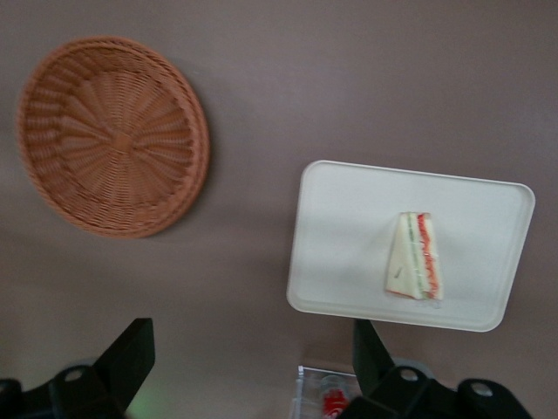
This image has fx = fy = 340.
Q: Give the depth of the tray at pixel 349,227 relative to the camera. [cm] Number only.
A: 56.7
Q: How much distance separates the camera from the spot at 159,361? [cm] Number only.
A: 63.9
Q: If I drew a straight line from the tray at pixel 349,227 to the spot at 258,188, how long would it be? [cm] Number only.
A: 16.5
